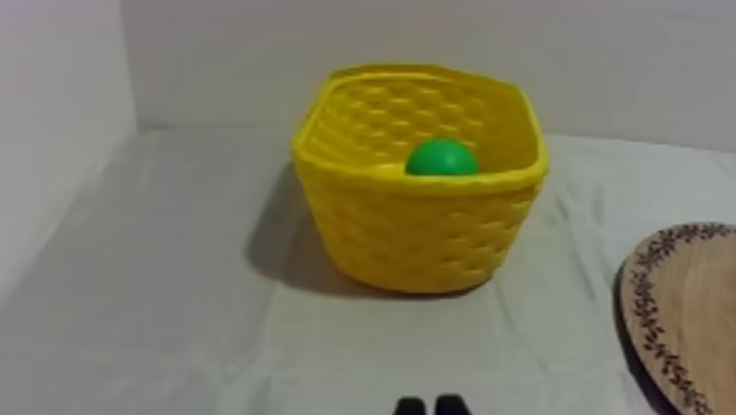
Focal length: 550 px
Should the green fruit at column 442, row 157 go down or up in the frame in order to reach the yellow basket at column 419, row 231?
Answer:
Down.
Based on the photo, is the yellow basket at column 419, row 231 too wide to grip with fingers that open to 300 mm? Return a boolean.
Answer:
False
